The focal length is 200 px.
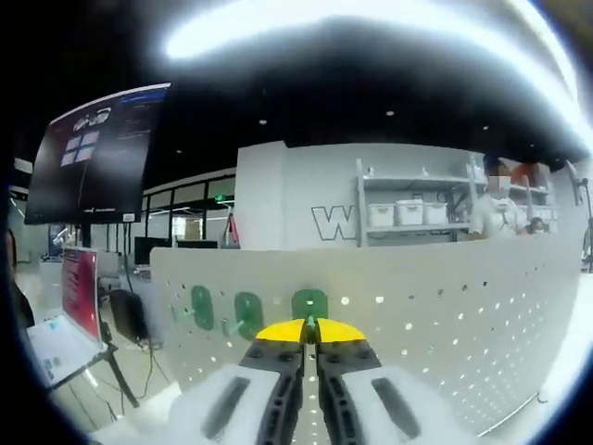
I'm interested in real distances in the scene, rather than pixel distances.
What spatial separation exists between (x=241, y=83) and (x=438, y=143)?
9.861ft

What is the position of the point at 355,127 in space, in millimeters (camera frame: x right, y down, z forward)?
(661, -1403, 2441)

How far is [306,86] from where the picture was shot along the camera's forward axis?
176.3 centimetres

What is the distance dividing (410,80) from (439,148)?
4.764 feet

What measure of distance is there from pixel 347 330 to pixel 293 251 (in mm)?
71

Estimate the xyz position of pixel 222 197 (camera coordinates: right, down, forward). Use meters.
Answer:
(-1.571, -0.545, 3.346)

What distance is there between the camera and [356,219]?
2598 mm

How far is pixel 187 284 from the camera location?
6.28 inches

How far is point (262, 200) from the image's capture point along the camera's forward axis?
2.670 meters

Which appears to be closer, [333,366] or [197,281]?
[333,366]

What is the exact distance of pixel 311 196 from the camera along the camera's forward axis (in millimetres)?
2729

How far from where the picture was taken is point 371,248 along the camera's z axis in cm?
13.4

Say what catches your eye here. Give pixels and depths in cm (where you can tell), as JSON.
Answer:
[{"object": "person", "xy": [497, 209]}, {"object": "dark monitor", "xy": [93, 154]}, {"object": "plate", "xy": [445, 316], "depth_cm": 11.9}]

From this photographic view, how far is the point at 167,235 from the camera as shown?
358.5cm

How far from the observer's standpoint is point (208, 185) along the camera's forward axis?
135.92 inches

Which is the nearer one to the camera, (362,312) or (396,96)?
(362,312)

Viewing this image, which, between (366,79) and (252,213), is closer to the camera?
(366,79)

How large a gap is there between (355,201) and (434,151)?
1.603 m
